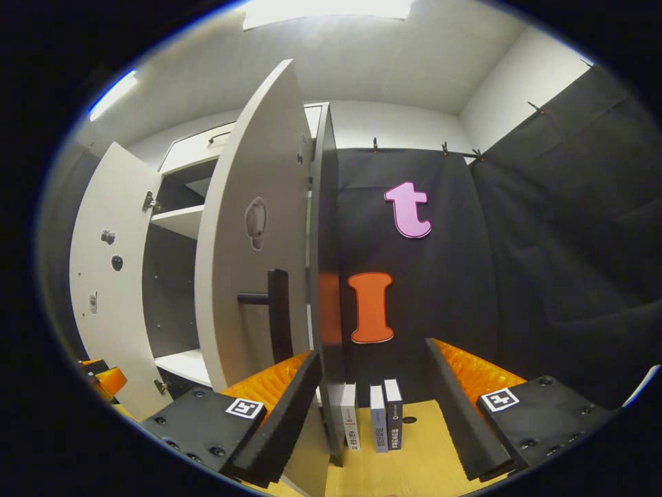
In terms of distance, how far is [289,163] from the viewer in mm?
285

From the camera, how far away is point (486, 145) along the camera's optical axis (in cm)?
115.8

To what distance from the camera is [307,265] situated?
1.175ft

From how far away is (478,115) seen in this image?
3.869 feet

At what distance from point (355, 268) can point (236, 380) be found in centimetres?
69.4

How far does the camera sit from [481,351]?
646 mm

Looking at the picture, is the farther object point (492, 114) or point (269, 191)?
point (492, 114)

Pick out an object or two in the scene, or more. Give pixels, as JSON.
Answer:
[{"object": "table", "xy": [419, 462]}]

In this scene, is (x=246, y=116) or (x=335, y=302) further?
(x=335, y=302)

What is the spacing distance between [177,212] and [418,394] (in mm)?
1084

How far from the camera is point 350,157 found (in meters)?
0.937

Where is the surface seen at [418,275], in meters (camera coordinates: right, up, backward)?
(0.322, -0.112, -0.765)

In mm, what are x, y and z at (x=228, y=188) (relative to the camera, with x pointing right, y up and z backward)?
(-77, 49, -145)

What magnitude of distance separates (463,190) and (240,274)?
97.8cm

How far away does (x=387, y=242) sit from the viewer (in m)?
0.806

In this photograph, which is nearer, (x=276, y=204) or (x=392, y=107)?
(x=276, y=204)

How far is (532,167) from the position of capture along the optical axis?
1.767 ft

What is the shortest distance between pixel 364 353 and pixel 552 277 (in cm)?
77.7
